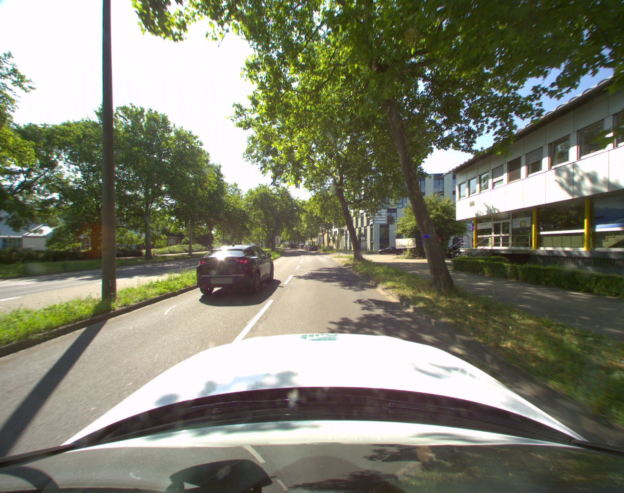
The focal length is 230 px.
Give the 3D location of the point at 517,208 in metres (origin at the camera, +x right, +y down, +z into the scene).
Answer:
(13.56, -2.45, 15.76)

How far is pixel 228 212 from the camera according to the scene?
43.0 m

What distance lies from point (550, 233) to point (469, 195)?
714 centimetres

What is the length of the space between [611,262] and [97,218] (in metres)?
50.4

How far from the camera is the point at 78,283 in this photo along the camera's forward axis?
1135 cm

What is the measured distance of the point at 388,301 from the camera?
21.0ft

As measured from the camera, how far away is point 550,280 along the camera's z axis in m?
8.61

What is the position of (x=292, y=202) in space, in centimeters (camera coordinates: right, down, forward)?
(-536, -923, 5160)

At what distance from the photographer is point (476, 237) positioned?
21.1 metres

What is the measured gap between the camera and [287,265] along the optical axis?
64.9 ft

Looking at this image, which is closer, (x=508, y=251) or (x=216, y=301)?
(x=216, y=301)

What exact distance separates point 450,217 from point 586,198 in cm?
1505

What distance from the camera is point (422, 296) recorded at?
244 inches

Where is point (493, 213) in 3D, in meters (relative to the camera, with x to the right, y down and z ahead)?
(13.90, -2.44, 18.33)

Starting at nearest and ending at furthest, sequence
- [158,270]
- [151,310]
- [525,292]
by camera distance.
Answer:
[151,310]
[525,292]
[158,270]

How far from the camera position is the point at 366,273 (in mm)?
11354

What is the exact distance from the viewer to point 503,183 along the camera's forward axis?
17077mm

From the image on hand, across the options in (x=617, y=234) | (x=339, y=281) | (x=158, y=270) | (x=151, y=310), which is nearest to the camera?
(x=151, y=310)

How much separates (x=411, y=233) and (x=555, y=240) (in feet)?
53.8

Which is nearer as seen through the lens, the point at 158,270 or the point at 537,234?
the point at 537,234

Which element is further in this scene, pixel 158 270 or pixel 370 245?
pixel 370 245

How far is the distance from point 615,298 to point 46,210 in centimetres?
5060

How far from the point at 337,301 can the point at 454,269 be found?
11.4 meters
